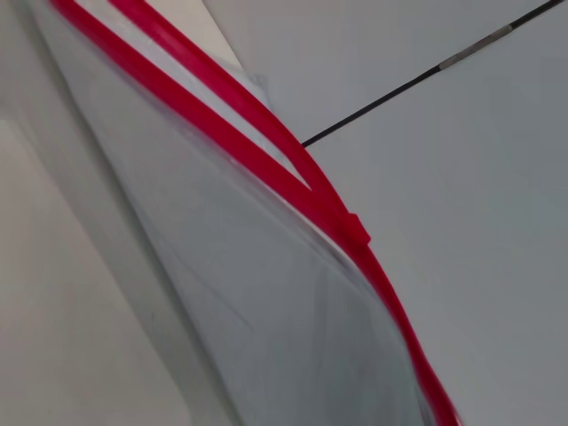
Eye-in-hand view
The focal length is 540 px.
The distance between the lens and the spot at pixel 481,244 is 37.9 cm.
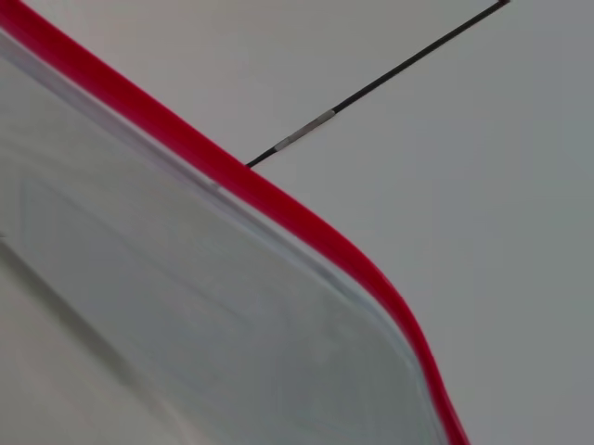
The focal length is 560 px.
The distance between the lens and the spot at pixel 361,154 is 35.7 cm.
